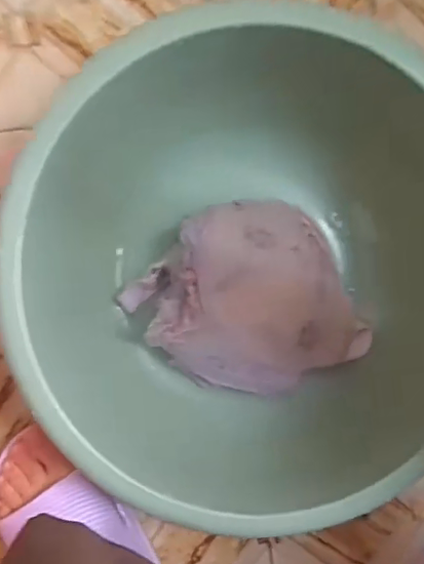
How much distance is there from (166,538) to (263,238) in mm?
282

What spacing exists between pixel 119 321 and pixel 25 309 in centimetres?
11.4

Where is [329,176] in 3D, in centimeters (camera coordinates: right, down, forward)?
(9.8, -8.5, 50.2)

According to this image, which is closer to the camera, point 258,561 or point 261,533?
point 261,533

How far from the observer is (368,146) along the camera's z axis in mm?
484

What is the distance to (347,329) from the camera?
0.481 meters

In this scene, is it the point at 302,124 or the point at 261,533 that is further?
the point at 302,124

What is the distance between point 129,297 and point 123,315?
0.017 meters

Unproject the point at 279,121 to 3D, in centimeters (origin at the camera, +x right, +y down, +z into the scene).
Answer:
(5.6, -12.9, 50.2)

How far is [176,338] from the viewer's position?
1.450 feet

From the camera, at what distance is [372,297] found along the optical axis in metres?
0.490

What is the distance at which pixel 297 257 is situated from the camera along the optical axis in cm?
45.0

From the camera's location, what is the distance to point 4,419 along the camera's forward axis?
484 mm

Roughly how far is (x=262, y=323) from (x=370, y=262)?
0.389ft

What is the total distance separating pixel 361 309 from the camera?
0.495 m

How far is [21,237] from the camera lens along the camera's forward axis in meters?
0.367

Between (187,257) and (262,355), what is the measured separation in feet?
0.312

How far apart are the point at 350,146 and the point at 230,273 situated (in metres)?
0.153

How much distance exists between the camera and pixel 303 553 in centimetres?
50.1

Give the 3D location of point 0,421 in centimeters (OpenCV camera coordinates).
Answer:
(-18.4, 12.3, 48.3)
